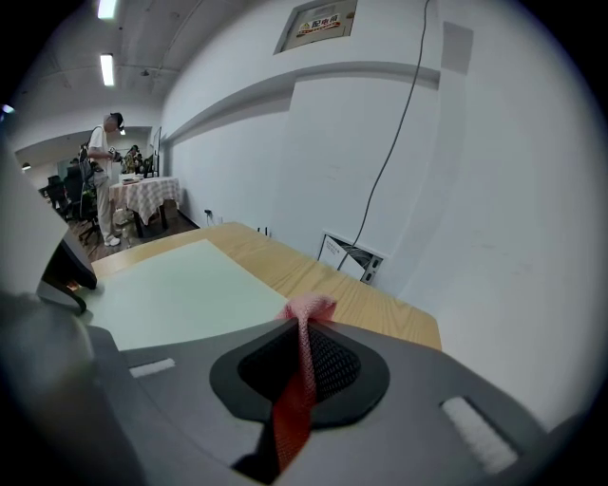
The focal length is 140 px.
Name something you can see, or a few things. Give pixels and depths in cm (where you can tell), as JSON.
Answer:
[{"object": "cloth", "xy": [307, 310], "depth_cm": 10.3}, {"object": "person", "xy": [102, 171]}, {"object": "board", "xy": [180, 294], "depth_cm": 11.1}]

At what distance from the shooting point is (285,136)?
63.1 cm

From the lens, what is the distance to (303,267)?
300 millimetres

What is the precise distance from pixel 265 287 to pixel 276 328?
2.60 inches

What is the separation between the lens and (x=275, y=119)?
733 millimetres

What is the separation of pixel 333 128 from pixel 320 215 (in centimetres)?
39.9

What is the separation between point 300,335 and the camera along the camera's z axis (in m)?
0.10

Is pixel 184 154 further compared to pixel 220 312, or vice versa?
pixel 184 154

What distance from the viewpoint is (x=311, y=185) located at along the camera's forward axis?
25.64 inches

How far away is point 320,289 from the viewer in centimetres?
24.6

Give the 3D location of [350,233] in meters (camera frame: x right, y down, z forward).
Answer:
(0.210, -0.052, 0.622)

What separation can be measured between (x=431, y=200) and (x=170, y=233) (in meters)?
2.64

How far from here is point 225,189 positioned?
1195 mm

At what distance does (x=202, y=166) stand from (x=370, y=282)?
1.97 meters

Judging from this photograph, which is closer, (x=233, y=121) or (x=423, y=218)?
(x=423, y=218)

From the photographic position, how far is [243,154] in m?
0.96

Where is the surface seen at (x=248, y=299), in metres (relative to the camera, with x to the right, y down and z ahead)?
(-0.052, 0.052, 0.128)

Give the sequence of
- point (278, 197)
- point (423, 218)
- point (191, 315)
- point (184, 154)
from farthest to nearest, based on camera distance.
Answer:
1. point (184, 154)
2. point (278, 197)
3. point (423, 218)
4. point (191, 315)
